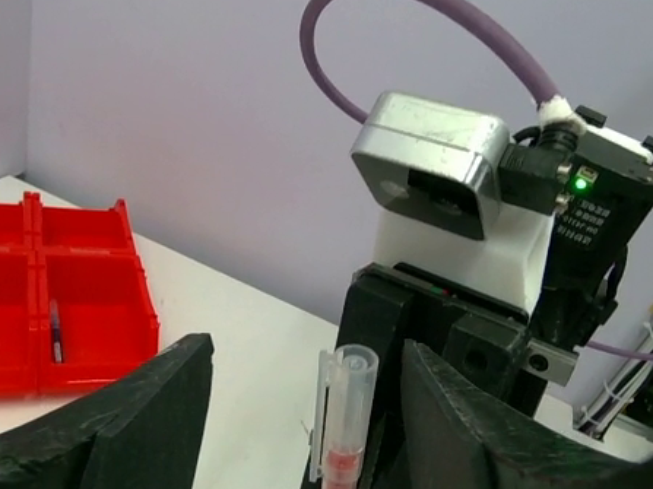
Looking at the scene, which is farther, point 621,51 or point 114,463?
point 621,51

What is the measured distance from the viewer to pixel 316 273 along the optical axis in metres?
0.89

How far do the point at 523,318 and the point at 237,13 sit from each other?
0.69m

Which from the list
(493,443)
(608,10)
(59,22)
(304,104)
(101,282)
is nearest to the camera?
(493,443)

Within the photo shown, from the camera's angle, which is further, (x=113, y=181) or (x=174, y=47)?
(x=113, y=181)

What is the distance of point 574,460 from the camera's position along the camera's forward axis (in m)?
0.07

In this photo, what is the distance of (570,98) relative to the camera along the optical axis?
27.15 inches

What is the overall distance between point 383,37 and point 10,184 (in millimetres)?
629

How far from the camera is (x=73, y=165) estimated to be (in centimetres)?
94.6

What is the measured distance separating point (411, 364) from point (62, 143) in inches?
37.13

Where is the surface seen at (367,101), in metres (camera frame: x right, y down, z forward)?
(0.053, -0.185, 0.765)

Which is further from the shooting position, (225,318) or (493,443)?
(225,318)

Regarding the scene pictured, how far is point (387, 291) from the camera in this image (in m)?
0.19

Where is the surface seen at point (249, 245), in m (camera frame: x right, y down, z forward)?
(-0.121, 0.004, 0.904)

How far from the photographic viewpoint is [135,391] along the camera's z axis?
100 millimetres

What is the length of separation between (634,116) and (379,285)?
61.5 cm

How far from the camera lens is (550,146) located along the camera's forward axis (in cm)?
17.0

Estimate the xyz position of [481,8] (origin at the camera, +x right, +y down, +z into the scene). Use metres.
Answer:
(0.179, -0.273, 0.682)

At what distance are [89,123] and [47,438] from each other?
91.5 centimetres

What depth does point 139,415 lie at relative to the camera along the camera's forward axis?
92 millimetres

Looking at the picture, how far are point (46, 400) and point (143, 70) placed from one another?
0.48 metres

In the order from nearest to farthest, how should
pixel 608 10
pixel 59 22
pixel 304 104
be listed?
pixel 608 10
pixel 304 104
pixel 59 22

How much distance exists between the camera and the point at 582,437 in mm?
824
